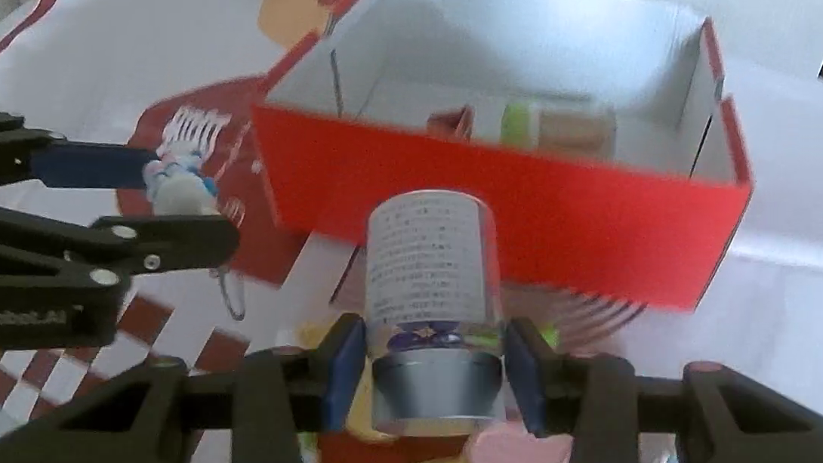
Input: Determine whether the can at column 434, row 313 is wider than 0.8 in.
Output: Yep.
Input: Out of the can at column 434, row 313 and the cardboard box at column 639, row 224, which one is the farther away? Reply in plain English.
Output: Of the pair the can at column 434, row 313 and the cardboard box at column 639, row 224, the one farther out is the cardboard box.
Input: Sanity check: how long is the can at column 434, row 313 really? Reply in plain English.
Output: A ruler laid along the can at column 434, row 313 would read about 2.5 in.
